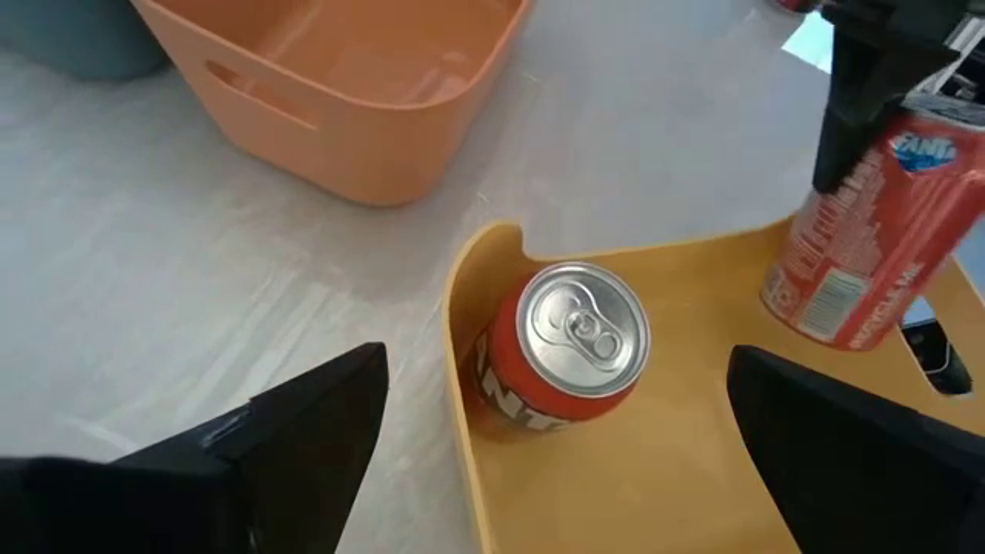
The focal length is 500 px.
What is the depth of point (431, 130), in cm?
24.3
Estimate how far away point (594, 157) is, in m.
0.391
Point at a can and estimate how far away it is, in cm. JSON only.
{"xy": [878, 231], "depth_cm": 22.7}
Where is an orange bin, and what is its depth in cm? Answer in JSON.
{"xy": [336, 100], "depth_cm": 21.8}
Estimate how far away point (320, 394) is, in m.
0.079
